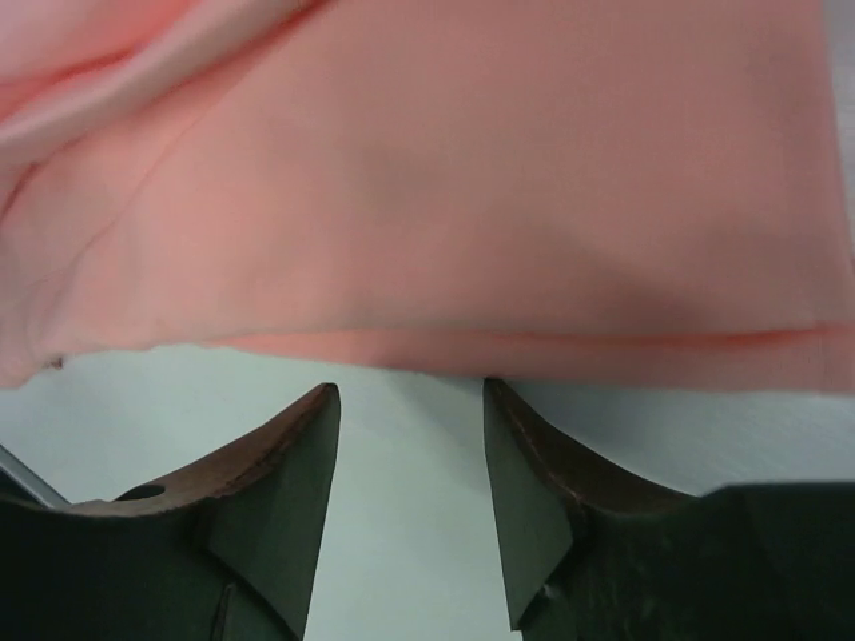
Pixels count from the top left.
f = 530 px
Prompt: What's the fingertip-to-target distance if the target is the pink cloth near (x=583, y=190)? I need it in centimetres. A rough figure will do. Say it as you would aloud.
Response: Seven centimetres.

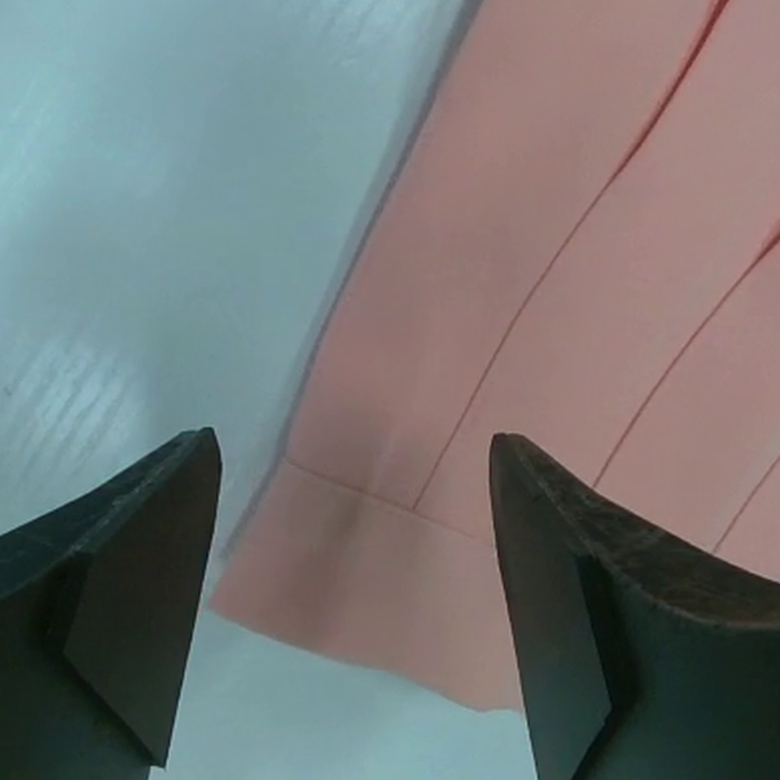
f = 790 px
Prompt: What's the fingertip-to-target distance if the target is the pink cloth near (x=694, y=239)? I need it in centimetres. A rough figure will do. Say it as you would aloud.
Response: Ten centimetres.

